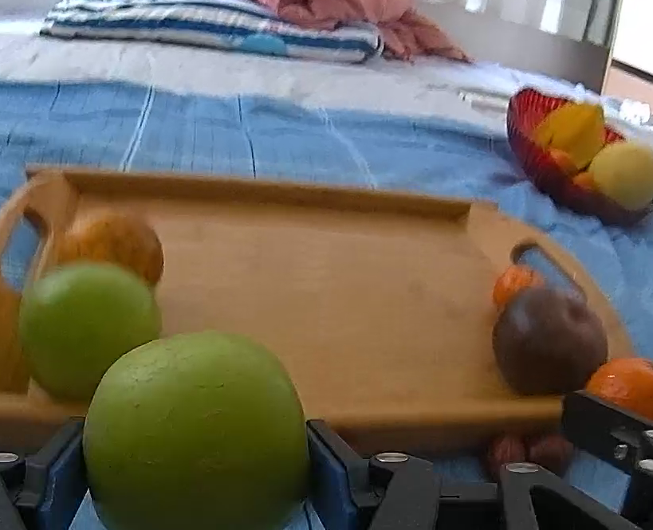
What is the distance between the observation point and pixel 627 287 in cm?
44.6

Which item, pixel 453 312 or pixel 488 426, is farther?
pixel 453 312

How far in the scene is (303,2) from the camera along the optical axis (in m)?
1.16

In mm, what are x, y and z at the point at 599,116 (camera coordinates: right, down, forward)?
(335, -175, 649)

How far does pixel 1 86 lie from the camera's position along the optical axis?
1.958 feet

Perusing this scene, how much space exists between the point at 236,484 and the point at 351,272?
262 mm

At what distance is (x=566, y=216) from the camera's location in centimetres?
58.5

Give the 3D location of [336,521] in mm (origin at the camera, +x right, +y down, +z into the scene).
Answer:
(3, 48, 105)

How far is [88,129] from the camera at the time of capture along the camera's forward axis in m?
0.53

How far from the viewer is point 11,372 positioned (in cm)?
22.0

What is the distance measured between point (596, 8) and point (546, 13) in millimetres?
202

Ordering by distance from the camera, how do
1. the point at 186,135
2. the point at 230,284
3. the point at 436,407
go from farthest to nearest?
the point at 186,135 → the point at 230,284 → the point at 436,407

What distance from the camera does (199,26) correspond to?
1096 millimetres

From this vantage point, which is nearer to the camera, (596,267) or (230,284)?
(230,284)

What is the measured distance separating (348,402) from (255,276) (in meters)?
0.11

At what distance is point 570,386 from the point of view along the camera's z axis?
0.28 m

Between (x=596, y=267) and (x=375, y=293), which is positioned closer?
(x=375, y=293)

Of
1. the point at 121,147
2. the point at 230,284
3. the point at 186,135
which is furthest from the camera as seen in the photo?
the point at 186,135

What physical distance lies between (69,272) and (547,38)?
1.97 meters

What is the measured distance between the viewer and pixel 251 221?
1.347 feet

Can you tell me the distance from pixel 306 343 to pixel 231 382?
179 mm

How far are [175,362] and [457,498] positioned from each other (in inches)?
2.56

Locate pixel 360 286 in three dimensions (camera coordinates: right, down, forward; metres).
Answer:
(0.021, 0.013, 0.361)
